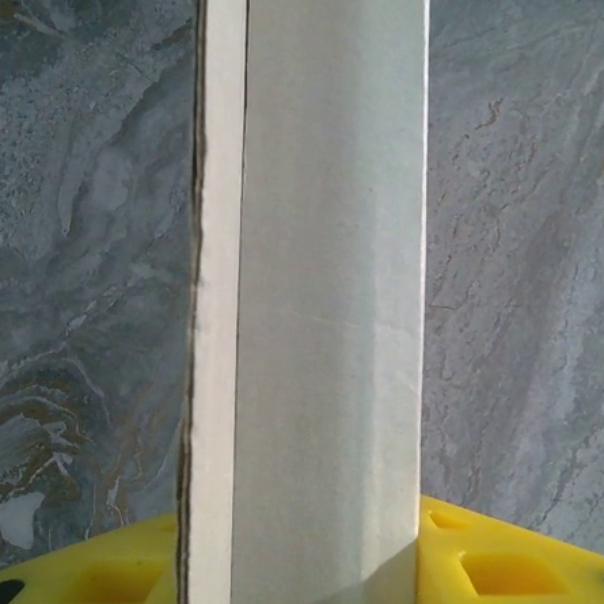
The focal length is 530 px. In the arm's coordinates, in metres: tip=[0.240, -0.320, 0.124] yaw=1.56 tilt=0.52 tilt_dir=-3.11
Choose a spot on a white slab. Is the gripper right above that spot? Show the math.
White slab: at (333, 209)
Spot straight below the gripper: (310, 527)
Error right in the picture ≈ 0.004 m
Error up in the picture ≈ 0.049 m
Picture right, in the arm's axes = (cos(yaw), sin(yaw)) = (cos(1.56), sin(1.56)) = (0.011, 1.000)
Picture up, in the arm's axes = (-sin(yaw), cos(yaw)) = (-1.000, 0.011)
Move = error right × picture right + error up × picture up = 0.004 × (0.011, 1.000) + 0.049 × (-1.000, 0.011) = (-0.049, 0.005) m
New position = tip + move = (0.240, -0.320) + (-0.049, 0.005) = (0.191, -0.315) m
Distance to move = √((-0.049)² + 0.005²) = 0.049 m
Lined up (within 0.02 m)? 0.049 ≥ 0.02, so no
